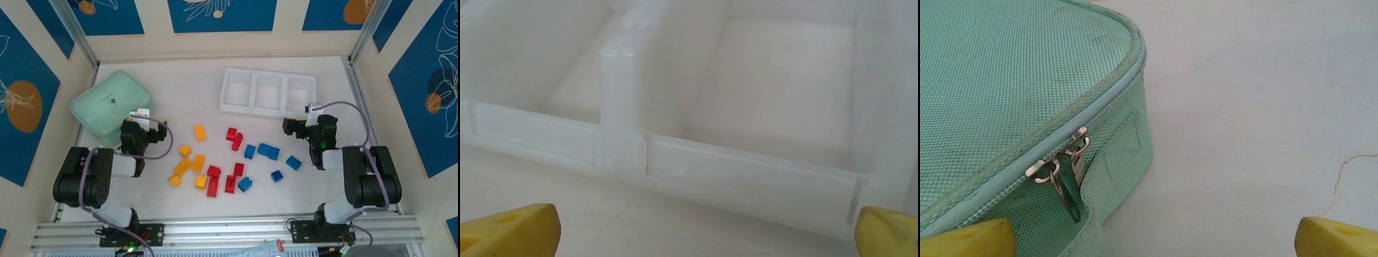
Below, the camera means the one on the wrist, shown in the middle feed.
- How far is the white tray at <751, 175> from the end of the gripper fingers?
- ~33 mm.
